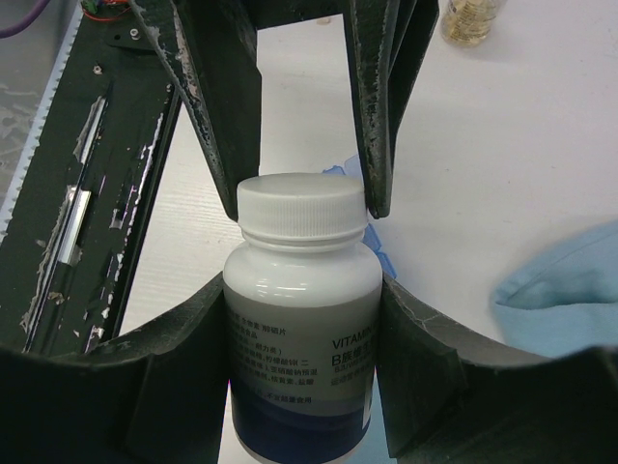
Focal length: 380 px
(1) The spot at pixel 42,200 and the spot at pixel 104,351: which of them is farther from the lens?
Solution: spot at pixel 42,200
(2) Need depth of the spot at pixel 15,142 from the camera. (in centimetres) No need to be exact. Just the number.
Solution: 37
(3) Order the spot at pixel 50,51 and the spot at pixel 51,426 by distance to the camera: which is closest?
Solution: spot at pixel 51,426
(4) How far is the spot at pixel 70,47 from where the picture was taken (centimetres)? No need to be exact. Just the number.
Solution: 39
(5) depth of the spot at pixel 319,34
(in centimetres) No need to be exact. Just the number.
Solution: 39
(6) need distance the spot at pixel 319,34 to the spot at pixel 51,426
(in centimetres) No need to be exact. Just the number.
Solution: 42
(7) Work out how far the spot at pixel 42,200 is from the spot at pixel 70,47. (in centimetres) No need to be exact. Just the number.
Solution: 17
